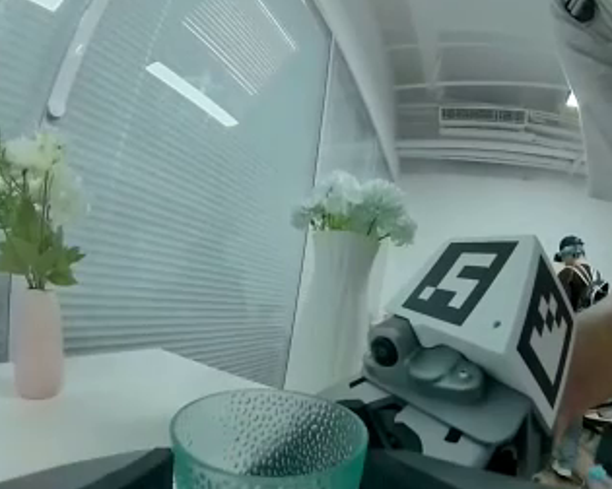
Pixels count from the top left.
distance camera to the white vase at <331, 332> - 29.3 centimeters.
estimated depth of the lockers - Can't see any lockers.
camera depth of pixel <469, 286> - 13.3 centimeters.
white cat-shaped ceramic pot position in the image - No white cat-shaped ceramic pot in view.
